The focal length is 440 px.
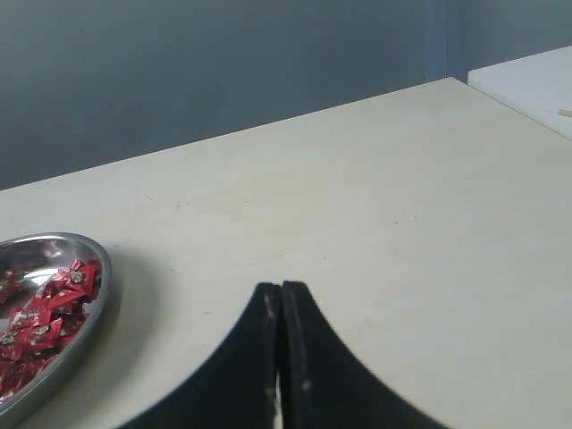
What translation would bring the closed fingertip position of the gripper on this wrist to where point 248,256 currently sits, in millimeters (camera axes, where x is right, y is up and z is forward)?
(-34, -25, 300)

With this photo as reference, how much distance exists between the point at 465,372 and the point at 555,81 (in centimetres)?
48.3

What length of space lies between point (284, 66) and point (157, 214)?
0.336m

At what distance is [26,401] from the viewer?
29.7 centimetres

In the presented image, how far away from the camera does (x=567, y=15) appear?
2.426 feet

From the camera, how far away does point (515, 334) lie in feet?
0.975

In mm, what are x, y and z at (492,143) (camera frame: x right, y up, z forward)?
(233, 59, 496)

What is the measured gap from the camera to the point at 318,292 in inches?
14.30

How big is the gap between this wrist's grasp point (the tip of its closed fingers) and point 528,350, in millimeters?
239

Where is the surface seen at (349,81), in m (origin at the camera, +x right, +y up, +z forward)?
(0.108, 0.193, 0.743)

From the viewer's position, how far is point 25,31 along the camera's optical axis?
0.616m

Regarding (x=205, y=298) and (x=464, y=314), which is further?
(x=205, y=298)

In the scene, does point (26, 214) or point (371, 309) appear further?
point (26, 214)

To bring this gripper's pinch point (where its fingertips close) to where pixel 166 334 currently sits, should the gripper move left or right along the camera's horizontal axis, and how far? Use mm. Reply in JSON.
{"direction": "left", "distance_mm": 95}

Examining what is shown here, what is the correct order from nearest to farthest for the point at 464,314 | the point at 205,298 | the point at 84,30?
the point at 464,314 < the point at 205,298 < the point at 84,30

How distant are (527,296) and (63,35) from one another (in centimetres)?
64.9

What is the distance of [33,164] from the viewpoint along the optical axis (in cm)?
71.2

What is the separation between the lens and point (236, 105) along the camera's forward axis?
72.5 centimetres

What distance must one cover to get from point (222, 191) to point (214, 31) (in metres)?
0.278

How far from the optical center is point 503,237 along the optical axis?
374 mm

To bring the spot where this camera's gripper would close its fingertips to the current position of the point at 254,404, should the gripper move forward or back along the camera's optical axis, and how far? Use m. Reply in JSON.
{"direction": "back", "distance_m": 0.056}

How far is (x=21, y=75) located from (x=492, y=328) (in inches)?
26.72

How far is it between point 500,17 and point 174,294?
2.240 feet

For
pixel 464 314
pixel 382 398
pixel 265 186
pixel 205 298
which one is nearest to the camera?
pixel 382 398

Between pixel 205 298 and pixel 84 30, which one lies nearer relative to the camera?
pixel 205 298

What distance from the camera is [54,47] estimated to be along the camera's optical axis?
2.079 feet

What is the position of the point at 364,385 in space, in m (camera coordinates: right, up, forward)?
(0.013, -0.030, 0.071)
